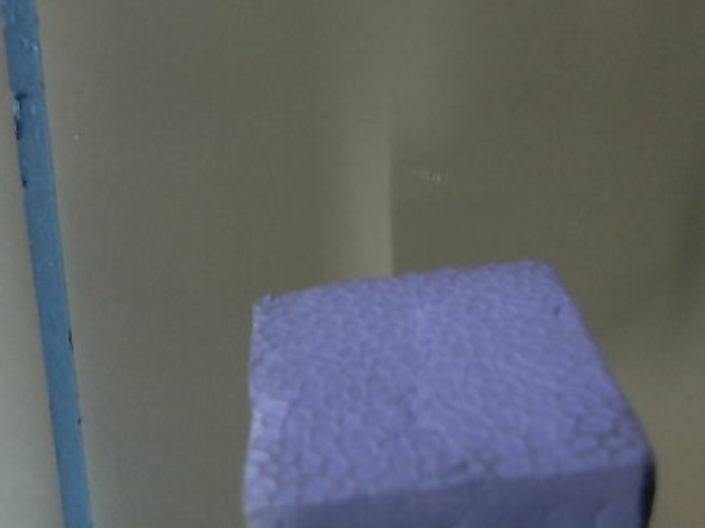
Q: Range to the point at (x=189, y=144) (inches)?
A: Roughly 8.3 inches
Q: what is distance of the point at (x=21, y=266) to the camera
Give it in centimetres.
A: Roughly 23.6 centimetres
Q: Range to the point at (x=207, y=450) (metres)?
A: Roughly 0.249 metres
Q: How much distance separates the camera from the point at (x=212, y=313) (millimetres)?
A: Roughly 230 millimetres
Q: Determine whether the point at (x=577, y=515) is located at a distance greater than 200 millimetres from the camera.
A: No
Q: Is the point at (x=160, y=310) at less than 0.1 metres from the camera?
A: No
